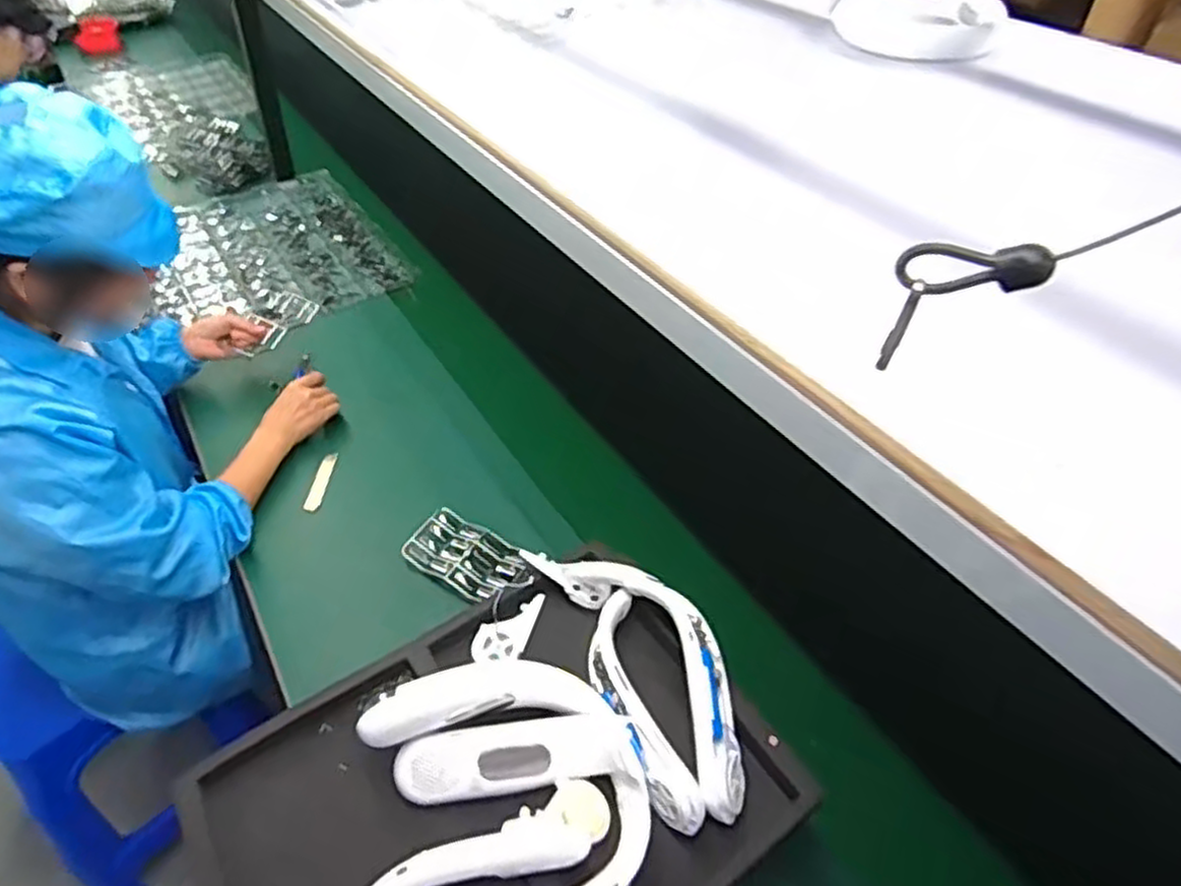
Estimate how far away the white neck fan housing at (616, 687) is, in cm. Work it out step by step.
Endpoints: (596, 559), (734, 823)
True span ≈ 25.9 cm
Span in pixels = √((734 − 596)² + (823 − 559)²) = 298 px
Focal length ≈ 740 px
Depth = focal length × true span / span in pixels = 740 × 25.9 / 298 = 64.3 cm
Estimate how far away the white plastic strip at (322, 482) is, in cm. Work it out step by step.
Endpoints: (333, 452), (309, 512)
True span ≈ 8.9 cm
Span in pixels = √((333 − 309)² + (512 − 452)²) = 65 px
Depth = focal length × true span / span in pixels = 740 × 8.9 / 65 = 101.3 cm
